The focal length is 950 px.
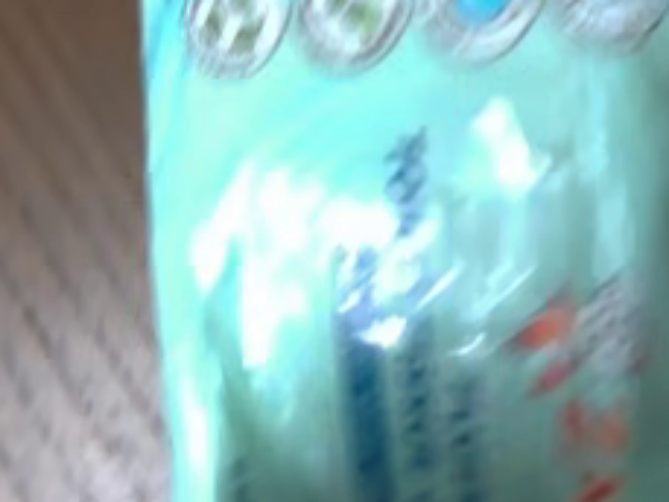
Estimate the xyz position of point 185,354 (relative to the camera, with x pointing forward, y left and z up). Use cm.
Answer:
(12.0, 1.8, -1.3)

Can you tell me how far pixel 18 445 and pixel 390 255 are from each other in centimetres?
8.0

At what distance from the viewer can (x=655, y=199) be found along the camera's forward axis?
0.10m

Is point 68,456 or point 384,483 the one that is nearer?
point 384,483

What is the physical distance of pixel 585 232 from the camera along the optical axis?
0.10 metres

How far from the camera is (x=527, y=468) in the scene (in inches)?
4.19

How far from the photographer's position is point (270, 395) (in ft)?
0.37

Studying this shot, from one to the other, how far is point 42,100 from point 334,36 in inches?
2.43

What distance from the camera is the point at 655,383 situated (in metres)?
0.10

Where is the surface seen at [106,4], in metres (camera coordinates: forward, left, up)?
(0.153, 0.034, 0.038)

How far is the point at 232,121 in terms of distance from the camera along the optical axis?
11.7 centimetres

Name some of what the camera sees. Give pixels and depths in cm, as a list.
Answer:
- packet (439,299): 10.7 cm

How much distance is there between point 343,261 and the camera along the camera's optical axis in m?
0.11

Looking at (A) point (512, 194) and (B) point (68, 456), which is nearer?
(A) point (512, 194)

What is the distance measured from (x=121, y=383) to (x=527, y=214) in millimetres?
76

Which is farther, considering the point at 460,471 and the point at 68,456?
the point at 68,456

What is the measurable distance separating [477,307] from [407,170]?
0.057 ft

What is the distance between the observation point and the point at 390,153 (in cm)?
10.9
